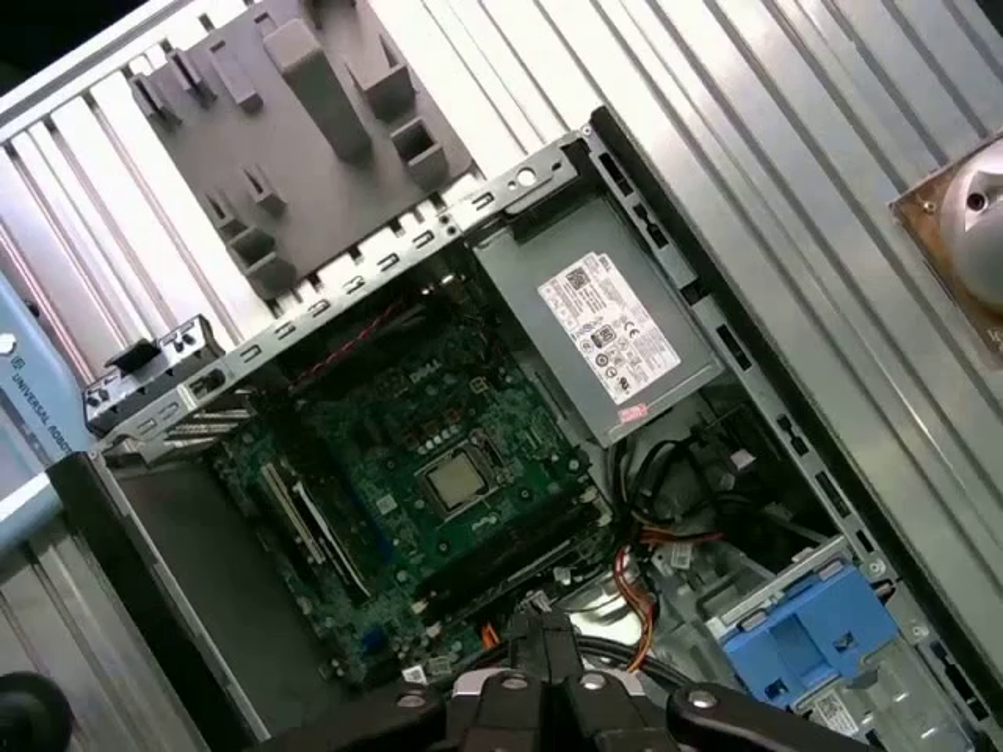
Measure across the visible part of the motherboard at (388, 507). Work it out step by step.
Physical size ≈ 24.8 cm
Edge pixels: (282, 577), (545, 404)
Size in pixels = √((545 − 282)² + (577 − 404)²) = 315 px
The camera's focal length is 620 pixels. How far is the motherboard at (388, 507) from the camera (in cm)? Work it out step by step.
Distance = focal length × physical size / size in pixels = 620 × 24.8 / 315 = 48.8 cm
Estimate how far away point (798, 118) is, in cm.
54.1
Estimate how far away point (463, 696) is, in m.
0.111
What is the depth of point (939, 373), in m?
0.502
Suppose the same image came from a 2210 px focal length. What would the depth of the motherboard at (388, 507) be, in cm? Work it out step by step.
Distance = focal length × physical size / size in pixels = 2210 × 24.8 / 315 = 174.0 cm
